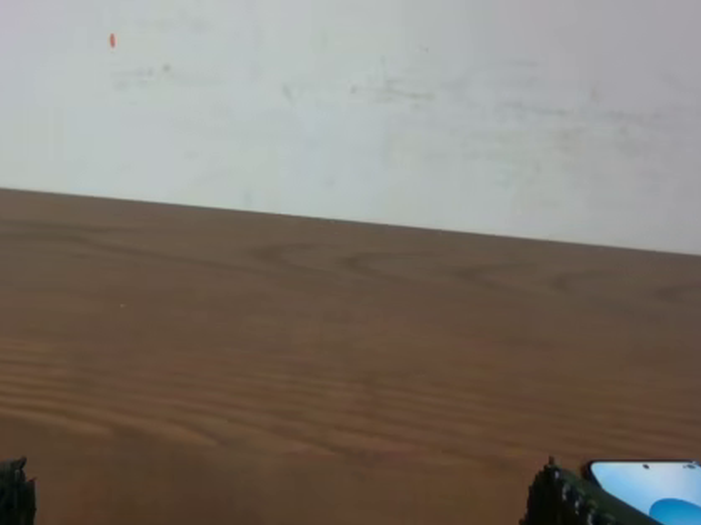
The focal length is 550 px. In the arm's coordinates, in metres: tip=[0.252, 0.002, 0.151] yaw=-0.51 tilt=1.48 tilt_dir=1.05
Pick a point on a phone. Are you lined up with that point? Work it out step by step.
Phone: at (666, 487)
Where the gripper would land, going straight down: below the image
Error right in the image: about 0.232 m
Error up in the image: about 0.142 m
Image right, in the arm's axes = (cos(yaw), sin(yaw)) = (cos(-0.51), sin(-0.51)) = (0.873, -0.488)
Image up, in the arm's axes = (-sin(yaw), cos(yaw)) = (0.488, 0.873)
Move = error right * image right + error up * image up = 0.232 * (0.873, -0.488) + 0.142 * (0.488, 0.873) = (0.272, 0.011) m
Goal = tip + move = (0.252, 0.002) + (0.272, 0.011) = (0.524, 0.013) m
Length of the move = sqrt(0.272^2 + 0.011^2) = 0.272 m
Lined up (within 0.02 m)? 0.272 >= 0.02, so no
